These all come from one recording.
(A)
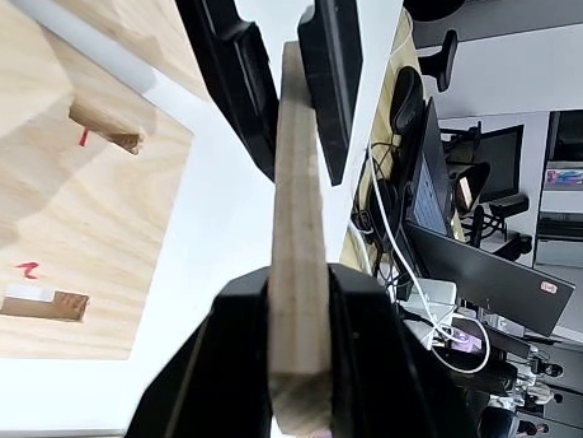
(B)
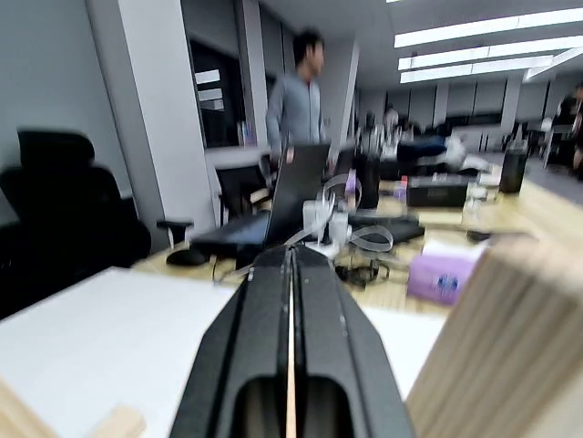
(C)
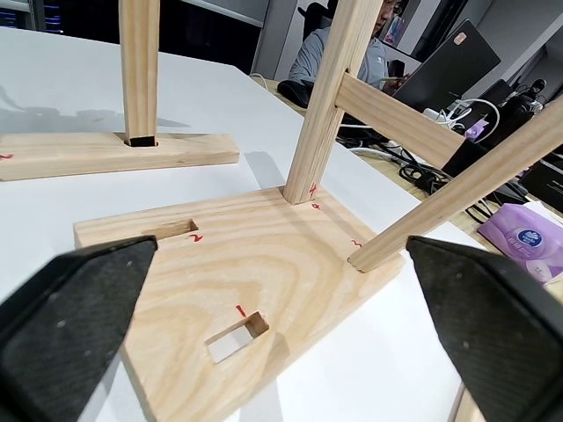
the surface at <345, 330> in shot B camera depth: 6.3 centimetres
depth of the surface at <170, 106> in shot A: 25.9 centimetres
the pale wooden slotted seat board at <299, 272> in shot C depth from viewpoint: 20.0 centimetres
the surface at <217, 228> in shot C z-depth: 20.5 centimetres
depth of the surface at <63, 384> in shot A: 20.5 centimetres
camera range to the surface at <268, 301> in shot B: 6.9 centimetres
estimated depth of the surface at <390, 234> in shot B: 70.4 centimetres
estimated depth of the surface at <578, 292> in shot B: 6.9 centimetres
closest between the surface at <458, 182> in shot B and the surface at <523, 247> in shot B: the surface at <523, 247> in shot B
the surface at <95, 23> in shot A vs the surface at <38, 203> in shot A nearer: the surface at <38, 203> in shot A
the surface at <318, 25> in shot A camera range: 10.7 centimetres
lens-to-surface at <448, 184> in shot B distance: 98.6 centimetres
